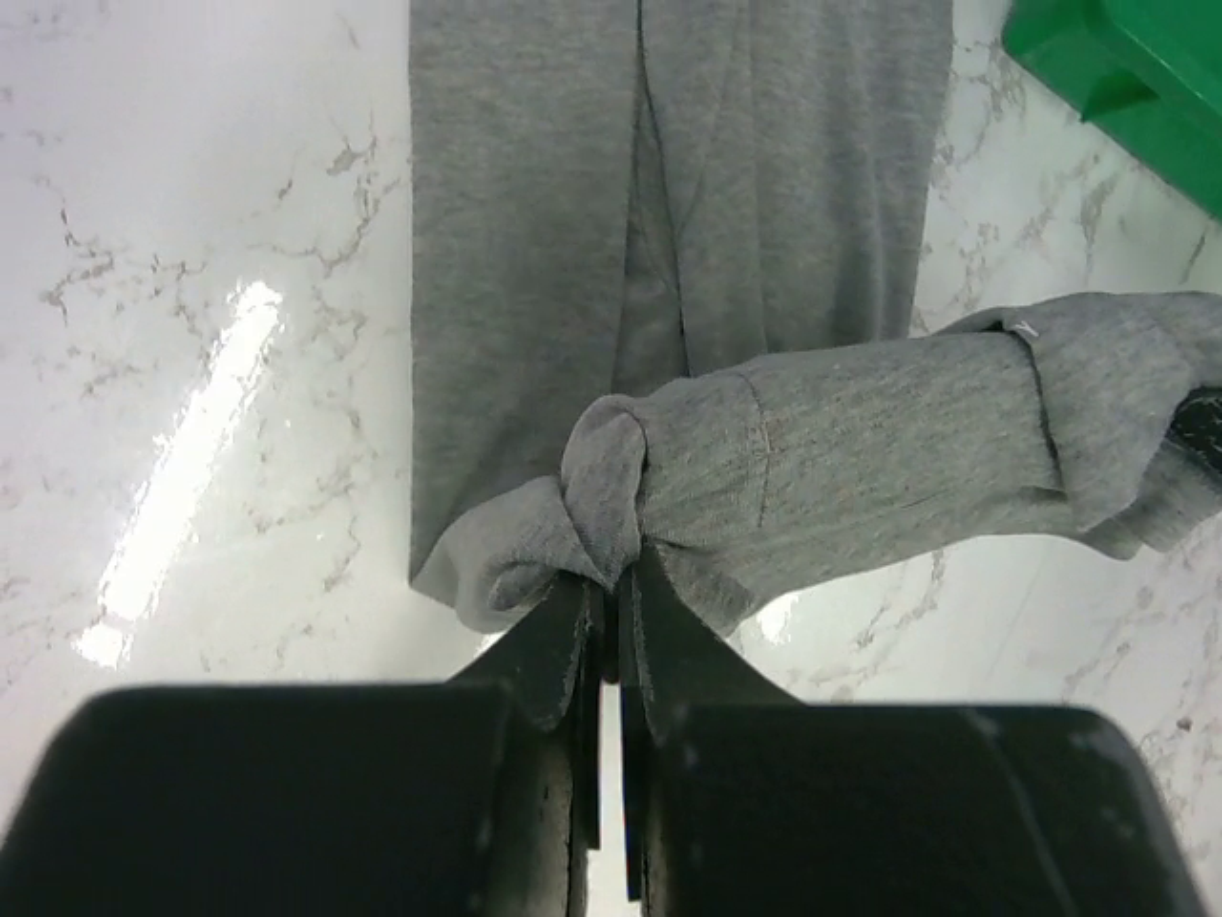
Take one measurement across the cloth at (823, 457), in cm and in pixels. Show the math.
Real span ~ 5.4 cm
Edges: (804, 353), (845, 573)
Apparent span = sqrt((845 - 804)**2 + (573 - 353)**2) = 224 px
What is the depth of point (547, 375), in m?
0.269
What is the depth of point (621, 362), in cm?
27.8
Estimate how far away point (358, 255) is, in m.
0.255
